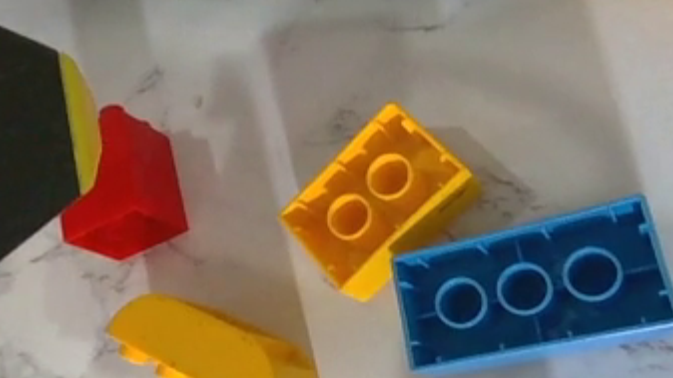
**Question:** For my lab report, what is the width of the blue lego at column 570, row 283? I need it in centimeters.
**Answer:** 3.3 centimeters

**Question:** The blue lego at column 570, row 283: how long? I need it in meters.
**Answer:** 0.063 meters

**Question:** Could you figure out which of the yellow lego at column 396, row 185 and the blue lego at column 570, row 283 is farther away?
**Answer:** The yellow lego

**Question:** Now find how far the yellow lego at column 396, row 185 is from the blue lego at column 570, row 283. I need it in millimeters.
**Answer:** 54 millimeters

